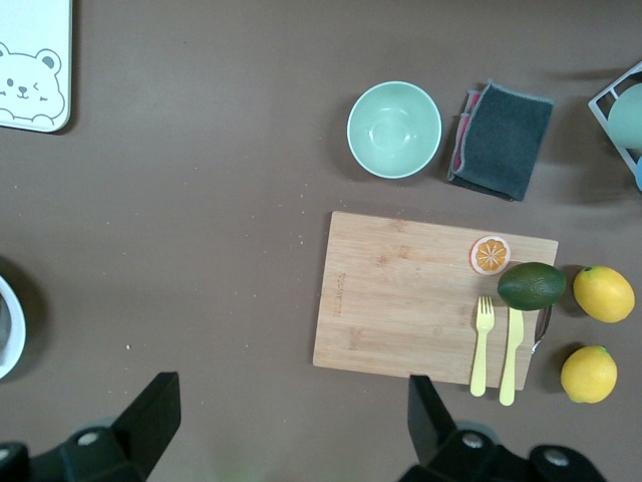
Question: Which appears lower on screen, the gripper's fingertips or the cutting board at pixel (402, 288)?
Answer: In the camera image, the gripper's fingertips appear lower than the cutting board at pixel (402, 288).

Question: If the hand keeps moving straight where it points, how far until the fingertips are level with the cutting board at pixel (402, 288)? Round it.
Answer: The along-axis distance from the fingertips to the cutting board at pixel (402, 288) works out to 40 centimeters.

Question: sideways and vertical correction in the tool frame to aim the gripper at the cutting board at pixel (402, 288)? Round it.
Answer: To line the gripper up with the cutting board at pixel (402, 288) in its own frame, it should move 13 centimeters right and 5 centimeters down.

